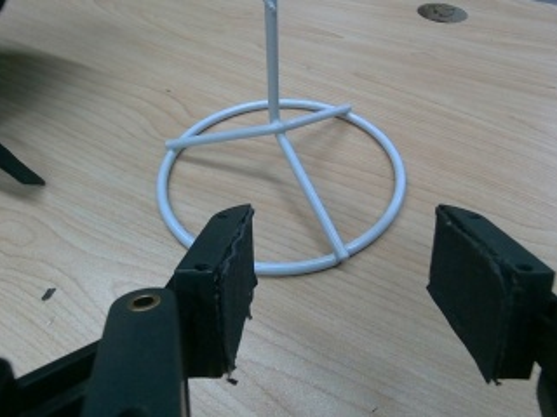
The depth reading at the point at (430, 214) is 19 cm.
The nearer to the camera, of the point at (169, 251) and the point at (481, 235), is the point at (481, 235).
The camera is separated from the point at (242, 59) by 31 cm.
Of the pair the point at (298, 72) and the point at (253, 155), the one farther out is the point at (298, 72).
